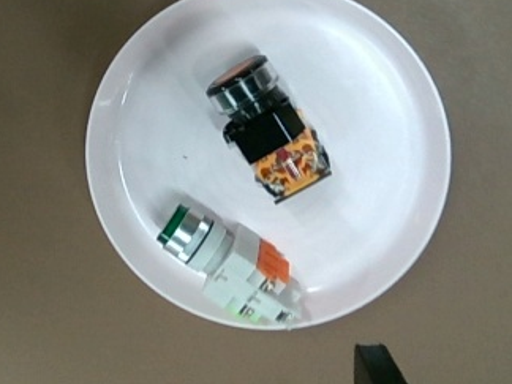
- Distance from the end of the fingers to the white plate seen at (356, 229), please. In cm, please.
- The white plate seen at (356, 229) is 18.6 cm away.
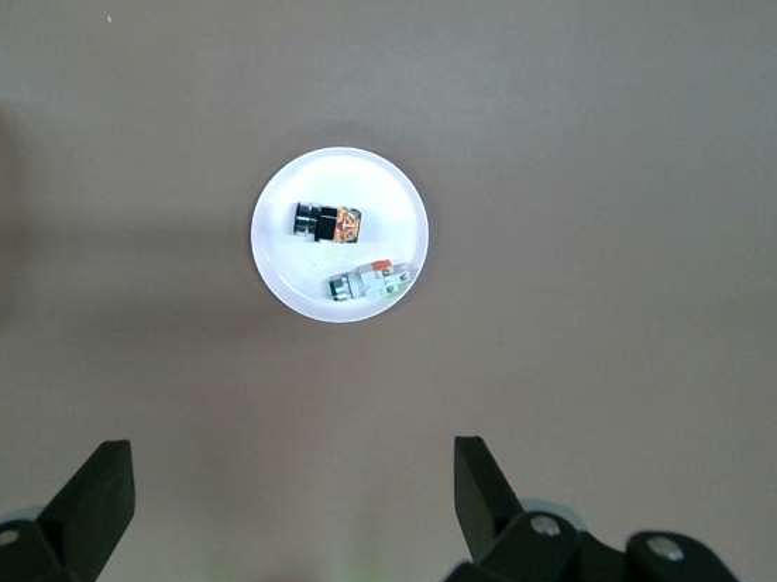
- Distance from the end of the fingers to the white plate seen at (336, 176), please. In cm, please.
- The white plate seen at (336, 176) is 42.8 cm away.
